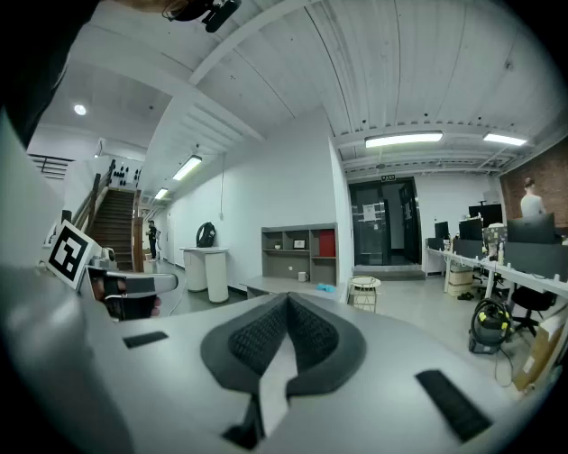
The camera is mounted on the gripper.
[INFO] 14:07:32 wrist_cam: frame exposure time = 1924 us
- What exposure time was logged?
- 1924 us
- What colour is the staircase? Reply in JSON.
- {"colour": "brown"}
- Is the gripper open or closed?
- It looks closed
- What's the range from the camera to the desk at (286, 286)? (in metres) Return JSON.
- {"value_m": 1.25}
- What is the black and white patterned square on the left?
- A fiducial marker
